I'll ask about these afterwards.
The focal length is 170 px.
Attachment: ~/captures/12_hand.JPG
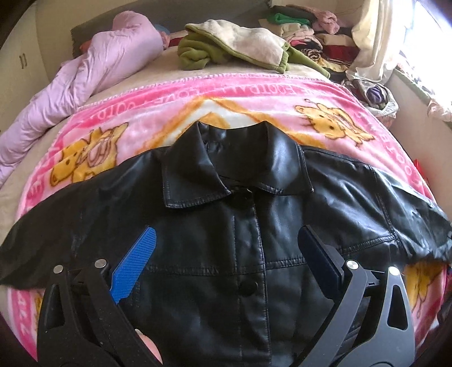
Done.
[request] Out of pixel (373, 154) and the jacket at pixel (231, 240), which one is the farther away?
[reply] Pixel (373, 154).
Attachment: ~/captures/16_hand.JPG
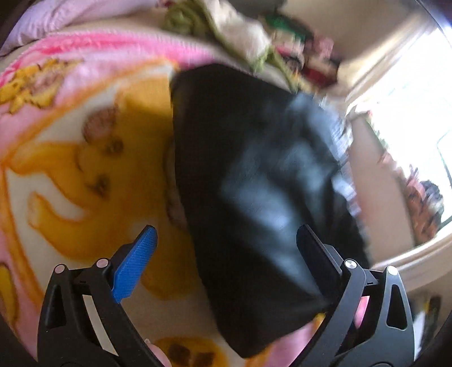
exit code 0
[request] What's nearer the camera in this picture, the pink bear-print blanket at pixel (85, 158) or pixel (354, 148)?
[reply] The pink bear-print blanket at pixel (85, 158).
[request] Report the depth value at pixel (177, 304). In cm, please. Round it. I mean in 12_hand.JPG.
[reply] 14 cm.
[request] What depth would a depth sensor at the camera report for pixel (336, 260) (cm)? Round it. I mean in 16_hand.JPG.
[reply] 7 cm.
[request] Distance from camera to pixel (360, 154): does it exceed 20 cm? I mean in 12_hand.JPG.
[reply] Yes.
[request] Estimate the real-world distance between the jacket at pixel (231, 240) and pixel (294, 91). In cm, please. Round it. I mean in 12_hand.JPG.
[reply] 47 cm.
